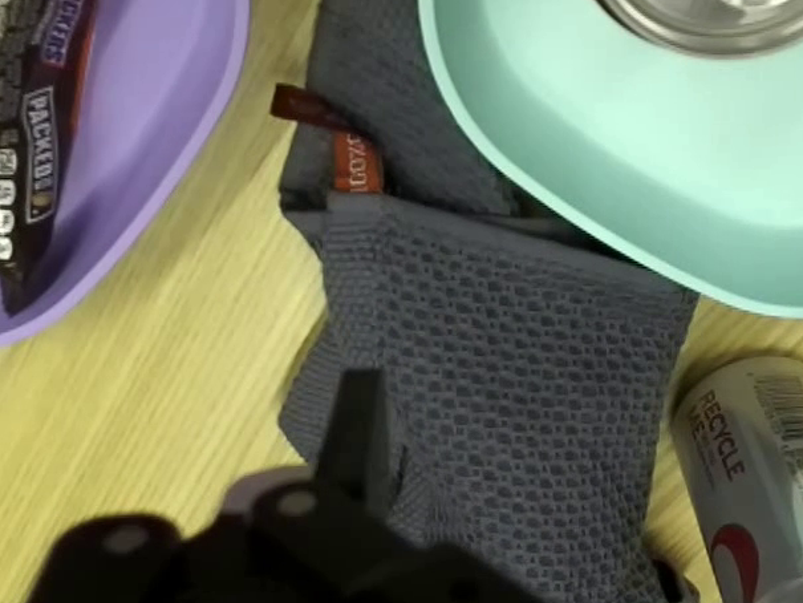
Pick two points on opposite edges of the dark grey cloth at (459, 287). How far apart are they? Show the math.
True size ≈ 11.0 cm
Opposite edges: (323, 280), (697, 300)
Size in pixels = √((697 − 323)² + (300 − 280)²) = 375 px
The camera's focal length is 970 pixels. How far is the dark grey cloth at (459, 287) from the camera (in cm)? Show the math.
Depth = focal length × true size ÷ size in pixels = 970 × 11.0 ÷ 375 = 28.5 cm
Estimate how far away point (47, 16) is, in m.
0.237
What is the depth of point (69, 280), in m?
0.274
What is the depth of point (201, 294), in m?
0.308
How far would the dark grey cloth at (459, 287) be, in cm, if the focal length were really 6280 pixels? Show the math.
Depth = focal length × true size ÷ size in pixels = 6280 × 11.0 ÷ 375 = 184.2 cm
